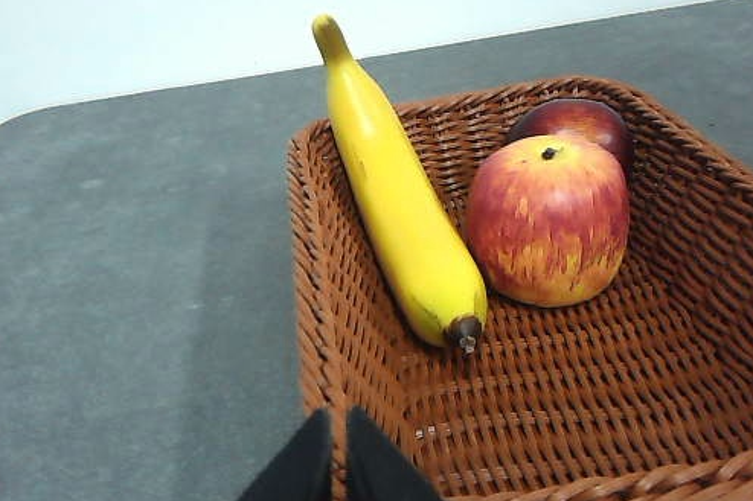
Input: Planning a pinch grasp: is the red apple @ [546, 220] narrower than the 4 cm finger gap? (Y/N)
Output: N
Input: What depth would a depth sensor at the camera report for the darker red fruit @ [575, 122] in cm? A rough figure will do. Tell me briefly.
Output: About 33 cm from the camera.
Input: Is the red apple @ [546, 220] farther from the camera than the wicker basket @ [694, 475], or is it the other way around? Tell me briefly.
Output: The more distant is the red apple.
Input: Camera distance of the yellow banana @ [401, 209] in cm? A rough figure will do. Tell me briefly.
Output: Depth: 32 cm.
